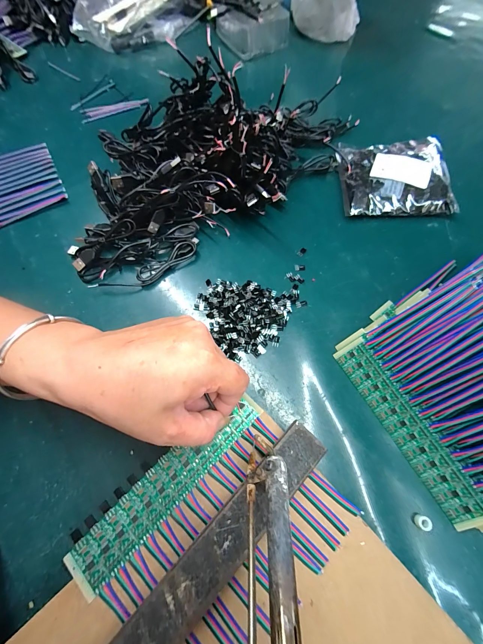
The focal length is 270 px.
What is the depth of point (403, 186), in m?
0.348
